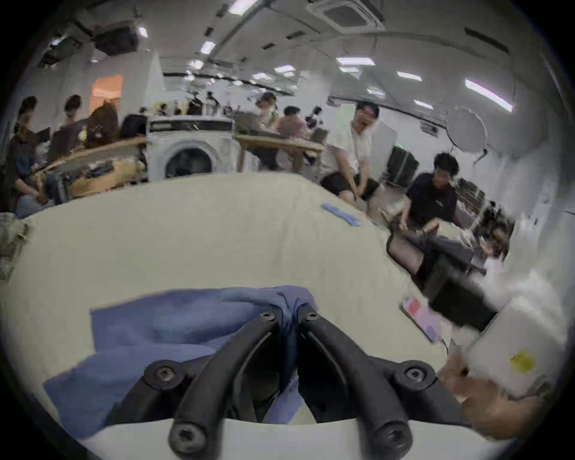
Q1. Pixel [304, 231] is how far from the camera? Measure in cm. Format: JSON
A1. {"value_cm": 53}

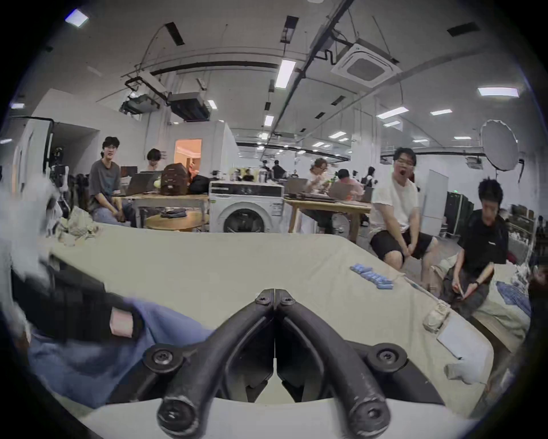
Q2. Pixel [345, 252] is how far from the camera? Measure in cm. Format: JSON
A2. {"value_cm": 75}

